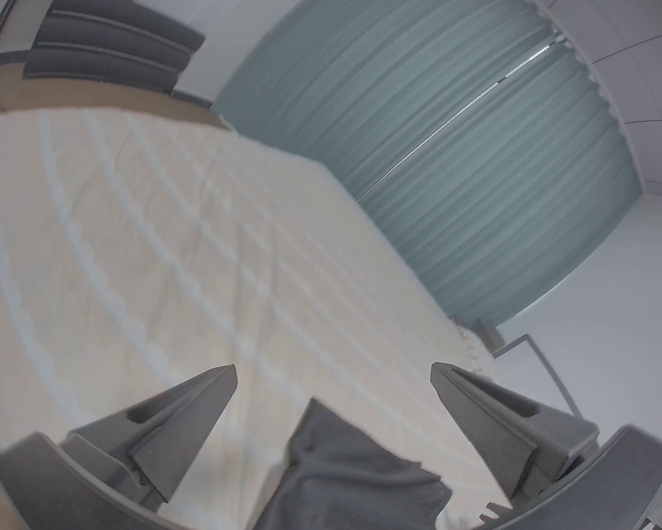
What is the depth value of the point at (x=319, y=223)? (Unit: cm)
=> 57.5 cm.
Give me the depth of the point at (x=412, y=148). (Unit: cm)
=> 134.4 cm.
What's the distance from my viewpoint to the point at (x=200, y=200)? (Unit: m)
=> 0.281 m.
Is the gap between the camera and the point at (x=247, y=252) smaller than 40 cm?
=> Yes.
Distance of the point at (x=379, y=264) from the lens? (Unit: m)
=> 0.788 m.
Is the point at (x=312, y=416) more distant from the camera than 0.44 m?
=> No.
